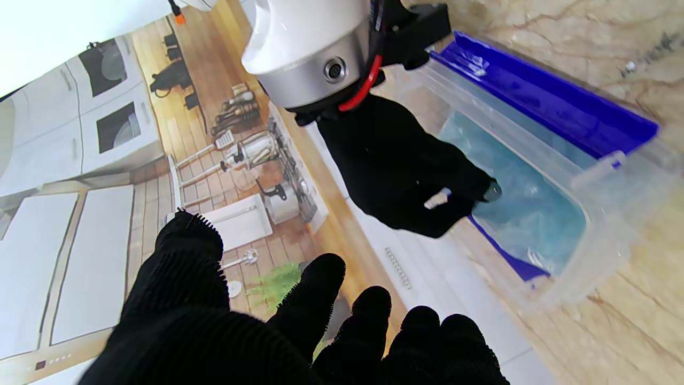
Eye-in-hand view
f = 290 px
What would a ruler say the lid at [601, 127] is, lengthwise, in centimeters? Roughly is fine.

14 cm

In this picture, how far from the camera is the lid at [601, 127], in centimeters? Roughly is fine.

15 cm

